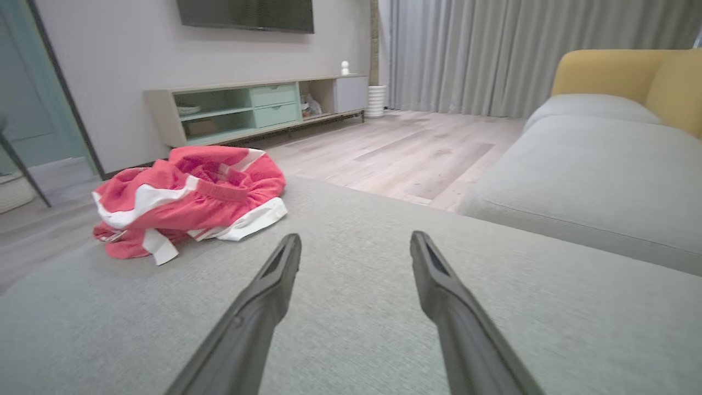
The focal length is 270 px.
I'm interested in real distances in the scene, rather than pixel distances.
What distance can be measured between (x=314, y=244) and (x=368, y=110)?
325.2 centimetres

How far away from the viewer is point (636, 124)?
3.066 feet

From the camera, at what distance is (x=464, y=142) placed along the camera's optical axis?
2.153 metres

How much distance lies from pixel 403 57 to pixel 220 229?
3.971 metres

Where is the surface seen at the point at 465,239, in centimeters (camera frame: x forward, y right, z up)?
(32.3, 13.6, -2.4)

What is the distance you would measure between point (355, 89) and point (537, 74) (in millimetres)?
1948

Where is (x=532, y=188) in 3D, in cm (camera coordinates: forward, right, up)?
(50.9, 34.6, 5.8)

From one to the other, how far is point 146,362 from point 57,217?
5.593ft

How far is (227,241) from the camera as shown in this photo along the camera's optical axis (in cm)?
33.9

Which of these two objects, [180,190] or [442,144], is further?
[442,144]

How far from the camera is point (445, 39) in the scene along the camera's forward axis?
10.482 ft

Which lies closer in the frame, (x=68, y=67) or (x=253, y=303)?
(x=253, y=303)

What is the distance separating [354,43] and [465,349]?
3637 mm

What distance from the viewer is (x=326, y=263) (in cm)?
28.6

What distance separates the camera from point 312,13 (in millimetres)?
2474

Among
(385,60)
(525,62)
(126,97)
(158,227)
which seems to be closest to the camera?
(158,227)

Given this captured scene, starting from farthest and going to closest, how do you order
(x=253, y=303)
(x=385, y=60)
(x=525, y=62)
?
(x=385, y=60), (x=525, y=62), (x=253, y=303)

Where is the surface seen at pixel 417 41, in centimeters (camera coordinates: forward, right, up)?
(338.2, 84.2, 225.0)

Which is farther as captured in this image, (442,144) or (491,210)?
(442,144)

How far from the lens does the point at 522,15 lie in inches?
105.42

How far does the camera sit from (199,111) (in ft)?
6.249

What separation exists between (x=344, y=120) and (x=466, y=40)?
1673mm

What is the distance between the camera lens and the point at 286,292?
8.8cm
